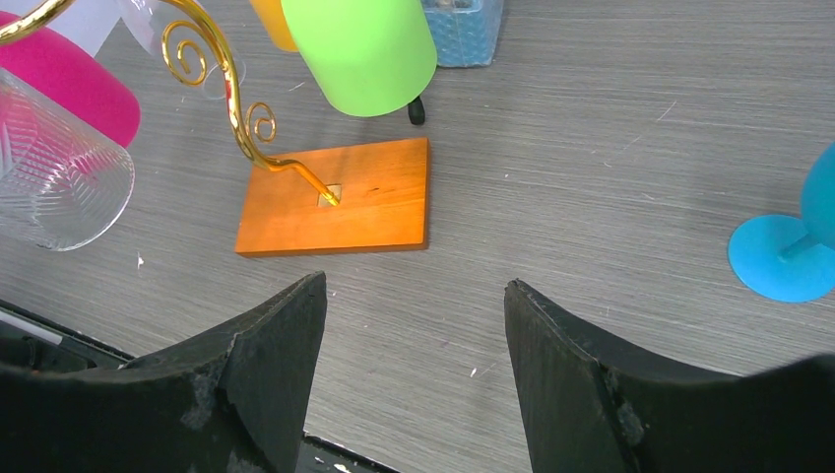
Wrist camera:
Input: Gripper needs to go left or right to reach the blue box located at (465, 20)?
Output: Right, as far as I can tell.
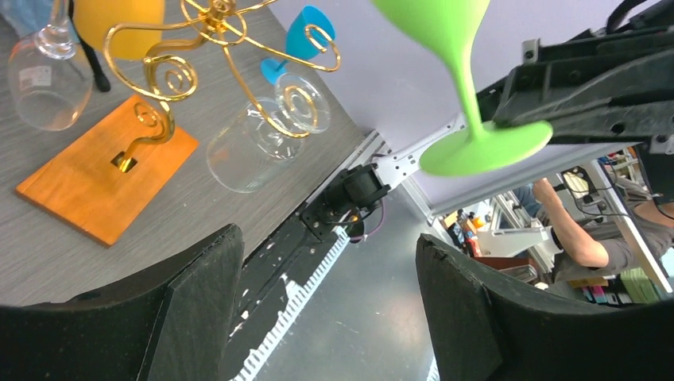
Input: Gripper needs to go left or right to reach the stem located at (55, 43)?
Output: Left, as far as I can tell.
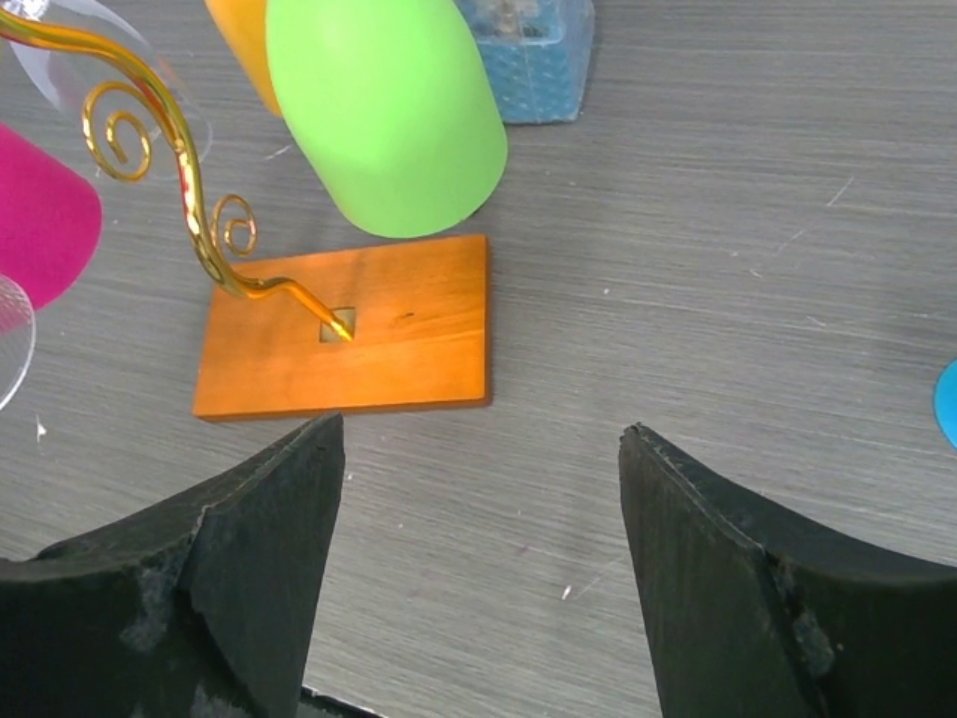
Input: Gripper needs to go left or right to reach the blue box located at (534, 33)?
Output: Right, as far as I can tell.
